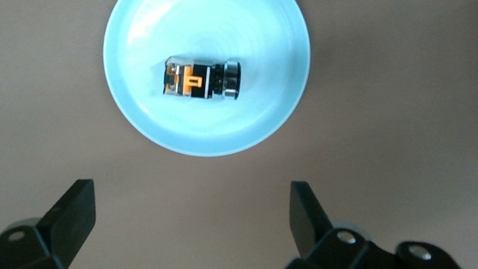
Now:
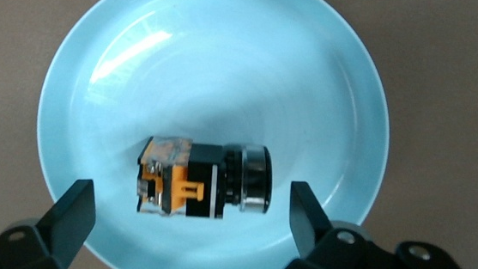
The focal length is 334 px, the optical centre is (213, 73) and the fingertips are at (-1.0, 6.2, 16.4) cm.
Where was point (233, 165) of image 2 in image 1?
[219, 70]
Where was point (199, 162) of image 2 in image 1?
[200, 65]
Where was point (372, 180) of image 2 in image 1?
[298, 88]
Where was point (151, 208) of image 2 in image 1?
[171, 92]
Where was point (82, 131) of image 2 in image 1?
[128, 52]
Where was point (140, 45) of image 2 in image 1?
[165, 0]
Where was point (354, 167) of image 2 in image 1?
[290, 82]
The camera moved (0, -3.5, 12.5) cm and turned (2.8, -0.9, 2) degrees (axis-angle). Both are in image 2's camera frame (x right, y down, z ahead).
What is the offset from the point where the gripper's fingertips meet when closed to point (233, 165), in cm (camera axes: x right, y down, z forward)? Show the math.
Same point in image 1: (219, 70)
Lens distortion: small
Without the rotation = (219, 70) rotated by (-2.8, 0.9, -2) degrees = (224, 86)
Shift in y = 86 - 165 = -79 px
Pixels from centre = 86 - 73 = 13 px
Depth = (focal length * move down - pixels from centre * move ahead) / shift = (334 * (-3.5) - 13 * 12.5) / (-79) = (-1169 - 162.5) / (-79) = -1331.5 / (-79) = 16.9 cm
Right of the camera = (x - centre x) * depth / focal length = (233 - 213) * 16.9 / 334 = 1.0 cm
Down from the camera = (y - centre y) * depth / focal length = (165 - 73) * 16.9 / 334 = 4.7 cm
From the fingertips = (right, down, depth) - fingertips = (1.0, 4.7, 16.9) - (-1.0, 6.2, 16.4) = (2.0, -1.5, 0.5) cm
Is that point where the fingertips would close? maybe
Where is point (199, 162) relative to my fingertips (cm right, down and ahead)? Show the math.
Same point in image 1: (200, 65)
Lens distortion: small
Without the rotation = (200, 65) rotated by (-2.8, 0.9, -2) degrees = (205, 82)
Shift in y = 82 - 162 = -80 px
Pixels from centre = 82 - 73 = 9 px
Depth = (focal length * move down - pixels from centre * move ahead) / shift = (334 * (-3.5) - 9 * 12.5) / (-80) = (-1169 - 112.5) / (-80) = -1281.5 / (-80) = 16.0 cm
Right of the camera = (x - centre x) * depth / focal length = (199 - 213) * 16.0 / 334 = -0.7 cm
Down from the camera = (y - centre y) * depth / focal length = (162 - 73) * 16.0 / 334 = 4.3 cm
From the fingertips = (right, down, depth) - fingertips = (-0.7, 4.3, 16.0) - (-1.0, 6.2, 16.4) = (0.3, -1.9, -0.4) cm
Is that point where the fingertips would close? no
